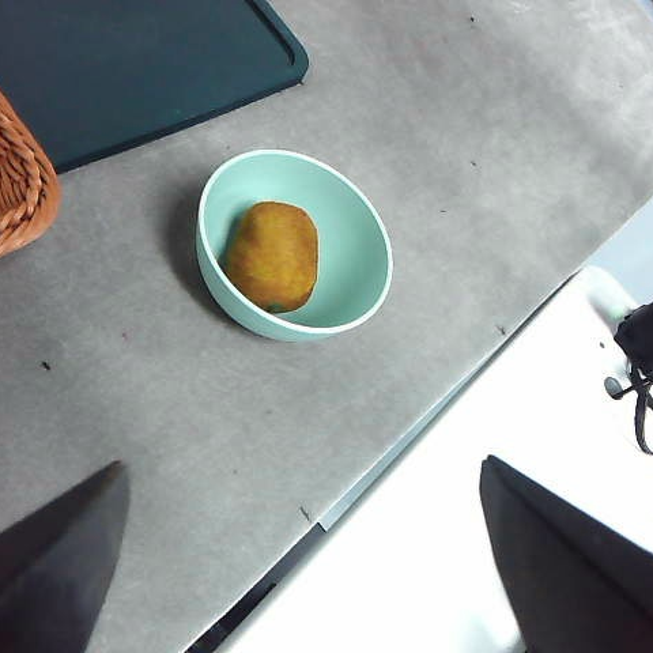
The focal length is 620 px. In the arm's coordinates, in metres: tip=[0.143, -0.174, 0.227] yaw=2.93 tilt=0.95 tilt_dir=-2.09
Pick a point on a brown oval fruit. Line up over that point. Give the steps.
Brown oval fruit: pixel (271, 264)
Where the gripper would land: (140, 600)
Gap right in the image ~ 0.043 m
Gap up in the image ~ 0.169 m
Image right, in the arm's axes = (cos(yaw), sin(yaw)) = (cos(2.93), sin(2.93)) = (-0.978, 0.210)
Image up, in the arm's axes = (-sin(yaw), cos(yaw)) = (-0.210, -0.978)
Move = gap right * image right + gap up * image up = 0.043 * (-0.978, 0.210) + 0.169 * (-0.210, -0.978) = (-0.078, -0.156) m
Goal = tip + move = (0.143, -0.174) + (-0.078, -0.156) = (0.065, -0.330) m
Length of the move = sqrt((-0.078)**2 + (-0.156)**2) = 0.174 m
Lined up before the move (within 0.02 m)? 0.174 >= 0.02, so no
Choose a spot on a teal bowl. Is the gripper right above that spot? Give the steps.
Teal bowl: pixel (355, 261)
Where the gripper would land: (140, 600)
Gap right in the image ~ 0.102 m
Gap up in the image ~ 0.196 m
Image right, in the arm's axes = (cos(yaw), sin(yaw)) = (cos(2.93), sin(2.93)) = (-0.978, 0.210)
Image up, in the arm's axes = (-sin(yaw), cos(yaw)) = (-0.210, -0.978)
Move = gap right * image right + gap up * image up = 0.102 * (-0.978, 0.210) + 0.196 * (-0.210, -0.978) = (-0.141, -0.170) m
Goal = tip + move = (0.143, -0.174) + (-0.141, -0.170) = (0.002, -0.344) m
Length of the move = sqrt((-0.141)**2 + (-0.170)**2) = 0.221 m
Lined up (within 0.02 m)? 0.221 >= 0.02, so no
